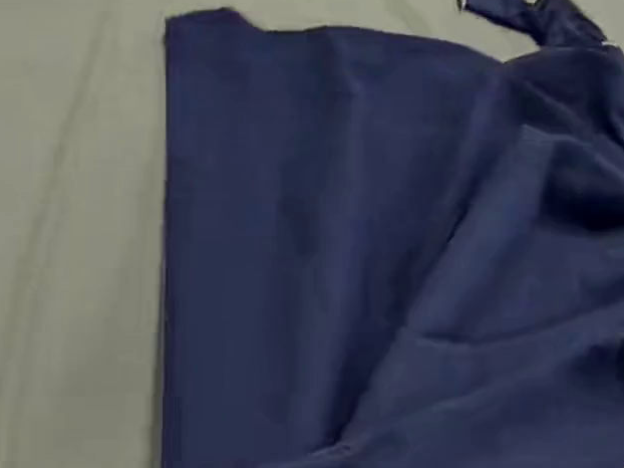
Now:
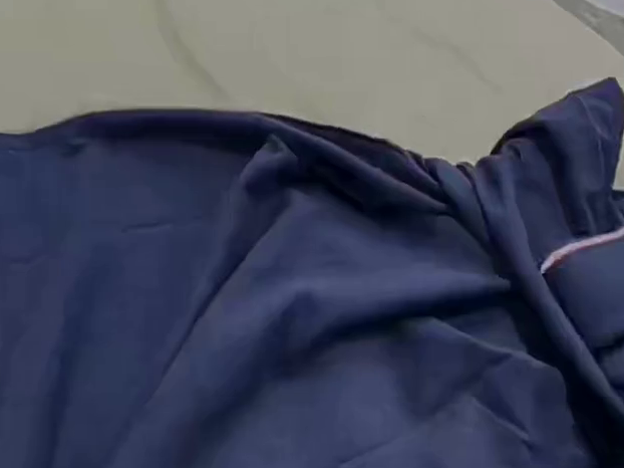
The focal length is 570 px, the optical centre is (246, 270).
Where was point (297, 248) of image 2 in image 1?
[558, 213]
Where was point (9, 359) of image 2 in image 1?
[271, 245]
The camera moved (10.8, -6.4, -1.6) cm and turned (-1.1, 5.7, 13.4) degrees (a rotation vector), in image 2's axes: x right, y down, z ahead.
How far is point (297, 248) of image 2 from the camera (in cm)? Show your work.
Same point in image 1: (558, 213)
Lens distortion: too large to triangulate
Depth by eye ~ 33.1 cm
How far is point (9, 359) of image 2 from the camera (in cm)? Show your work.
Same point in image 1: (271, 245)
Lens distortion: too large to triangulate
Depth by eye ~ 28.8 cm
